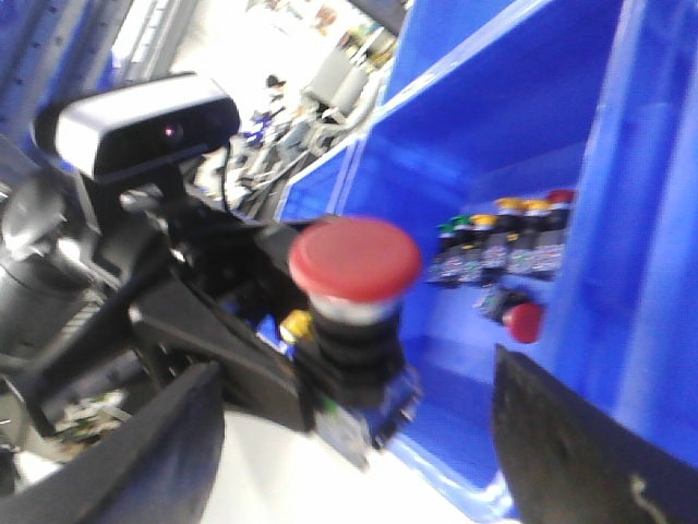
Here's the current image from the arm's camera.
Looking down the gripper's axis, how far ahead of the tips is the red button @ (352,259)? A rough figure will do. In the pointing direction, the distance still to close between the jaws and the red button @ (352,259) is 4 cm.
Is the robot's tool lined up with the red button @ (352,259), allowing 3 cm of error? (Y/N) Y
